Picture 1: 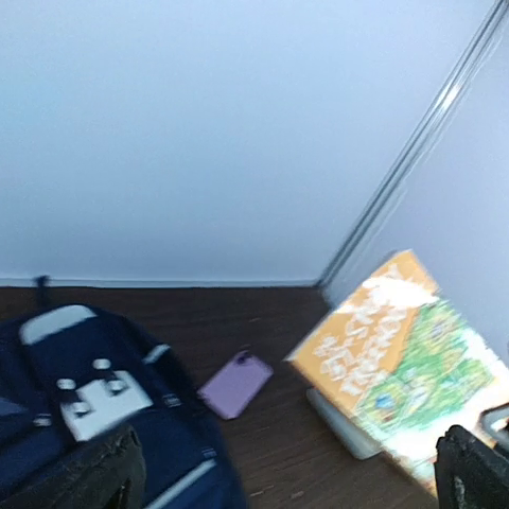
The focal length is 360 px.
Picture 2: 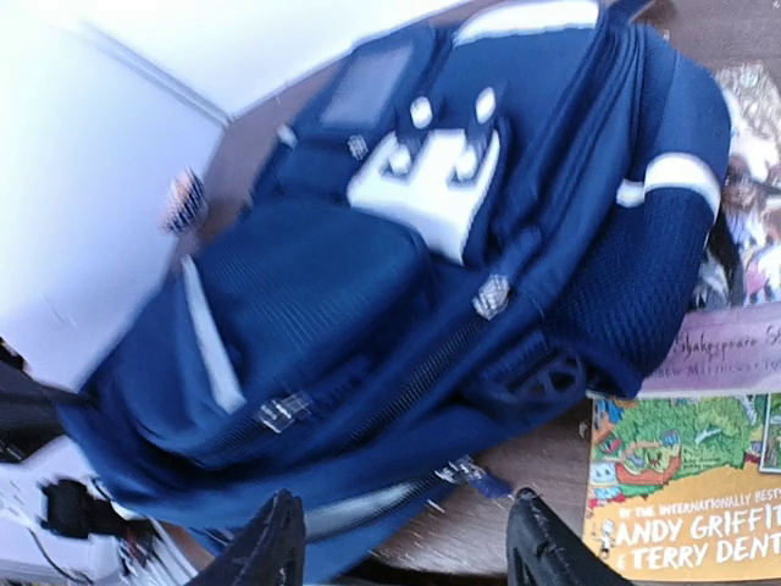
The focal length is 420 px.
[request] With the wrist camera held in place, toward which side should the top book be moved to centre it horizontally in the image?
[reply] left
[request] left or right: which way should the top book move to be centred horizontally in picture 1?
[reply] left
